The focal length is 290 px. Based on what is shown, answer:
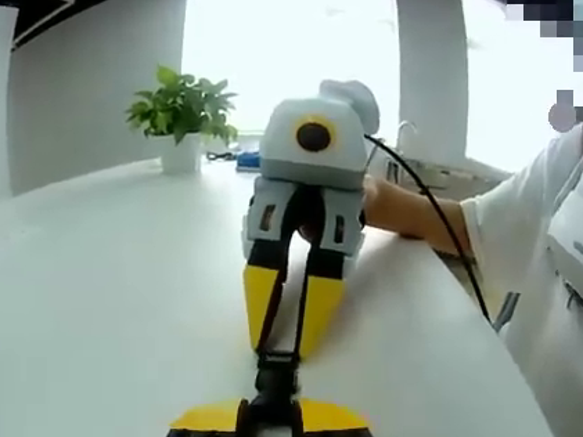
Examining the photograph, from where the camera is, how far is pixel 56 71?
1858 mm

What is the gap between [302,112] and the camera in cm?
19.6

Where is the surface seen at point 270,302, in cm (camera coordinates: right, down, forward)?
(-1.2, 5.0, 17.0)

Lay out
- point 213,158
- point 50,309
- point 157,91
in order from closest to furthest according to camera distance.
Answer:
point 50,309 < point 157,91 < point 213,158

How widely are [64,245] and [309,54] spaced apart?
2397 millimetres

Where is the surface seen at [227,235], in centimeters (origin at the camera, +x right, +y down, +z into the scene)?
(-7.8, 2.1, 35.3)

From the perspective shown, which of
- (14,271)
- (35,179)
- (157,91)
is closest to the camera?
(14,271)

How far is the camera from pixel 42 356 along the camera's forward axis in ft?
0.396

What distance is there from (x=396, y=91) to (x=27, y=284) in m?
2.538

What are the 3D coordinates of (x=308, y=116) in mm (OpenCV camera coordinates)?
(13, -71, 196)

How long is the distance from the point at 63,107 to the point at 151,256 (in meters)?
2.888

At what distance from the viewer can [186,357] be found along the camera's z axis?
0.149m

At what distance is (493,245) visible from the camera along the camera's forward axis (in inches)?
12.37

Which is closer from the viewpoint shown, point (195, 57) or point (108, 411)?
point (108, 411)

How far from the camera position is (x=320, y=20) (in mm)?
2069

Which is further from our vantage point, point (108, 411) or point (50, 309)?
point (50, 309)

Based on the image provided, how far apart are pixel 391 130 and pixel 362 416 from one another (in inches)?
96.10

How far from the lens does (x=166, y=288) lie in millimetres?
223

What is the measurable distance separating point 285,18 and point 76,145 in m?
2.233

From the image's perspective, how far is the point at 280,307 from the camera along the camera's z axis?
0.210m

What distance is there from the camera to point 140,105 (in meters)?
0.861

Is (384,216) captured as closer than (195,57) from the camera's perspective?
Yes

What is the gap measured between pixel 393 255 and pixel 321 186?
15.2cm
